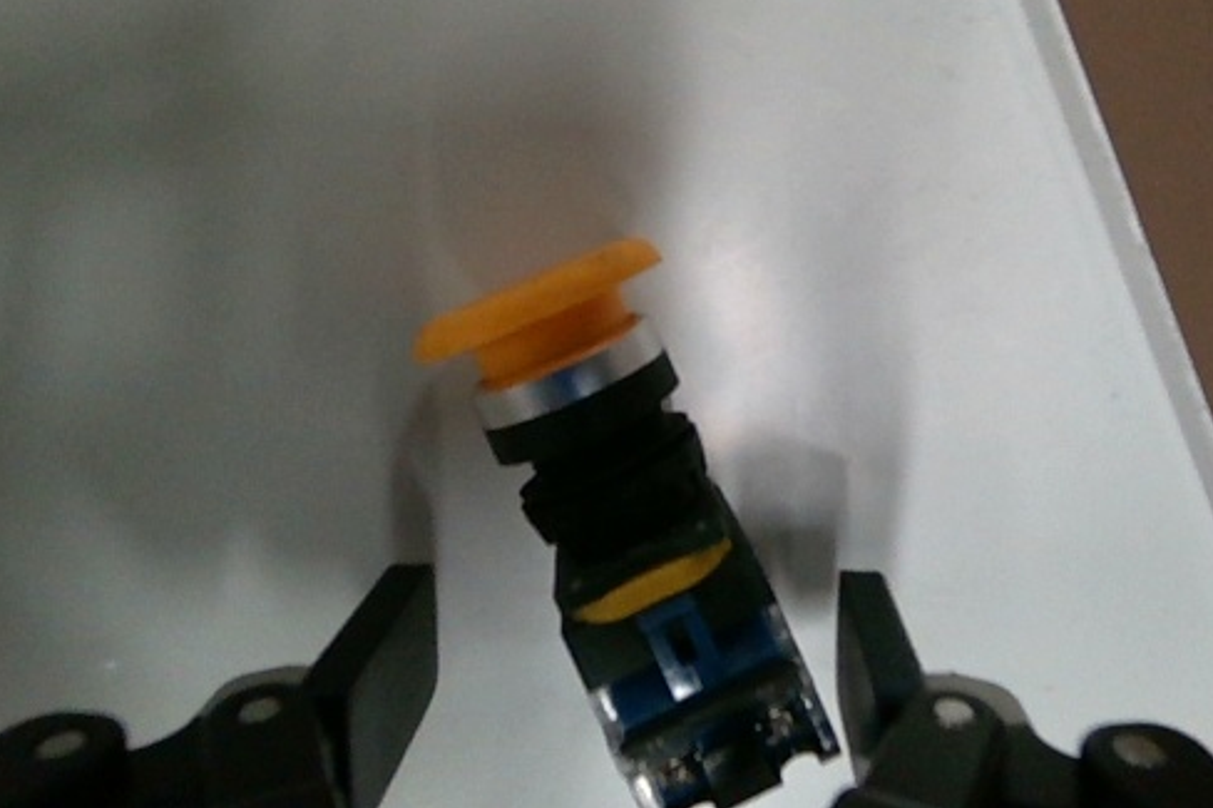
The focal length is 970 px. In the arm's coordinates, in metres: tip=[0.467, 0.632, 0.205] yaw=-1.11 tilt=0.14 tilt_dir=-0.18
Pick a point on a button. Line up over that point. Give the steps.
Button: pixel (615, 498)
Spot straight below the gripper: (643, 615)
Gap right in the image ≈ -0.004 m
Gap up in the image ≈ 0.028 m
Image right, in the arm's axes = (cos(yaw), sin(yaw)) = (cos(-1.11), sin(-1.11)) = (0.445, -0.896)
Image up, in the arm's axes = (-sin(yaw), cos(yaw)) = (0.896, 0.445)
Move = gap right × image right + gap up × image up = -0.004 × (0.445, -0.896) + 0.028 × (0.896, 0.445) = (0.023, 0.016) m
Target = tip + move = (0.467, 0.632) + (0.023, 0.016) = (0.490, 0.648) m
Distance to move = √(0.023² + 0.016²) = 0.028 m
Lined up already (within 0.02 m)? 0.028 ≥ 0.02, so no
